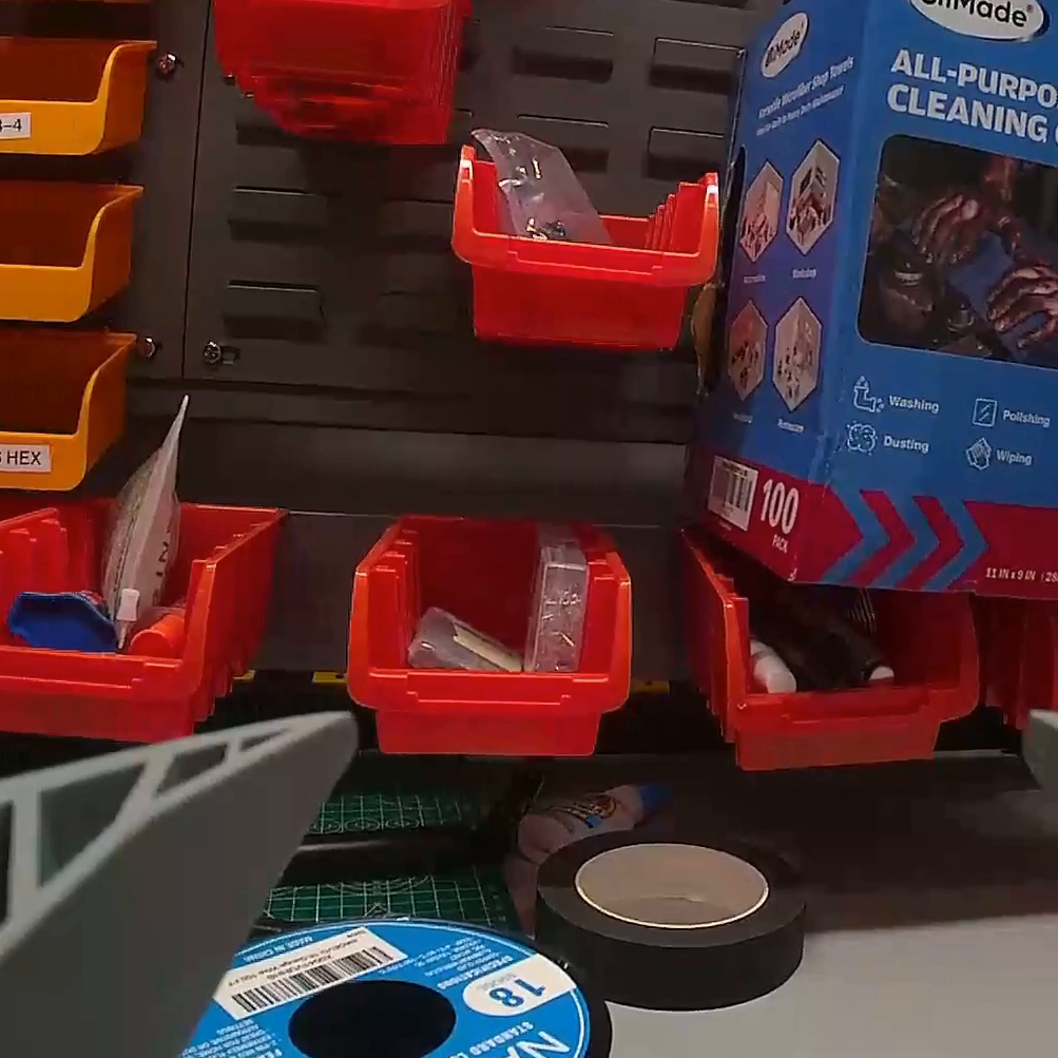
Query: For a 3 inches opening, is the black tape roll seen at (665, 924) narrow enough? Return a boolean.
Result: False
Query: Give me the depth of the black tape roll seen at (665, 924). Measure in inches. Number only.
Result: 15.1
